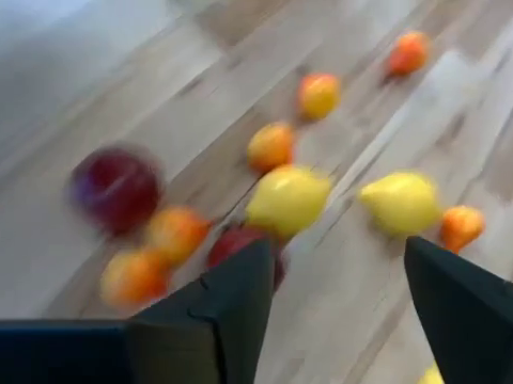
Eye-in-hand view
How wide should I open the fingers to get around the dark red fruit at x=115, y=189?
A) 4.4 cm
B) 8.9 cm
A
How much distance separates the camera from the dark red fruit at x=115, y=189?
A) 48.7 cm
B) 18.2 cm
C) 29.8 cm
B
